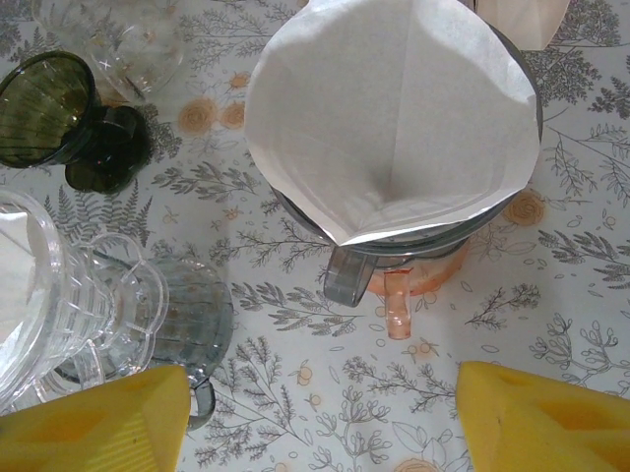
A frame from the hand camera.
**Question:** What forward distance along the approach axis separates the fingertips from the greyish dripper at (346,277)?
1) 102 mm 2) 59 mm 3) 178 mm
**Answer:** 2)

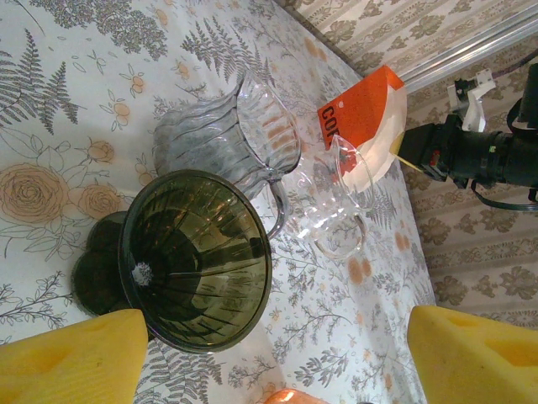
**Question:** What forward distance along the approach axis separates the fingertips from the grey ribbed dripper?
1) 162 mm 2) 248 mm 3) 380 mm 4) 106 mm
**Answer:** 1)

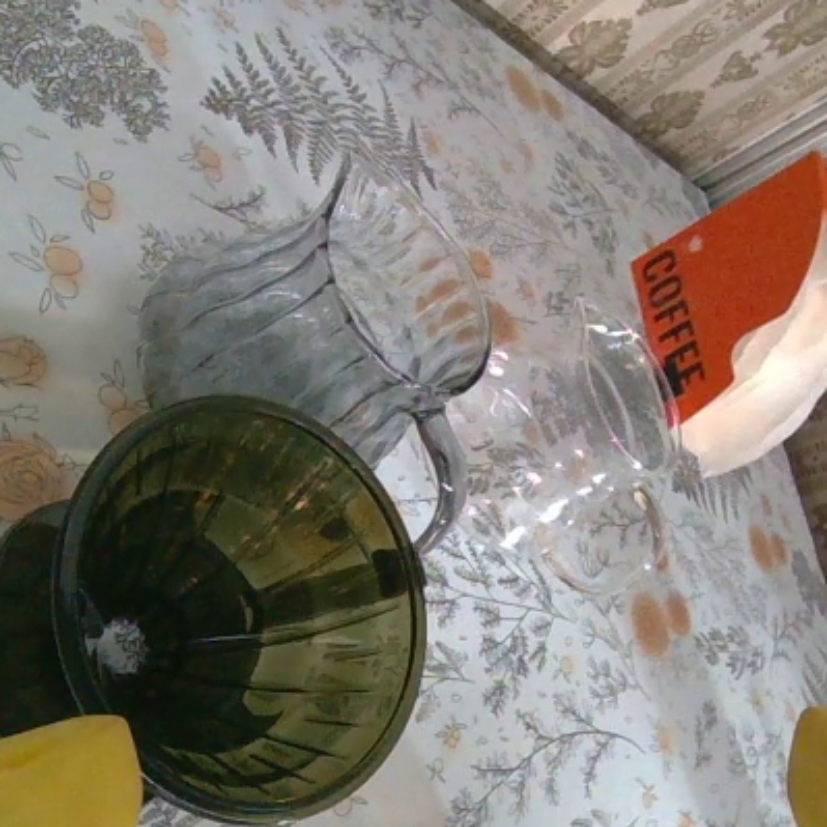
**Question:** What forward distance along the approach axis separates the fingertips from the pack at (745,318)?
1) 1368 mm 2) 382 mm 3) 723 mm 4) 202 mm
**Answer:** 2)

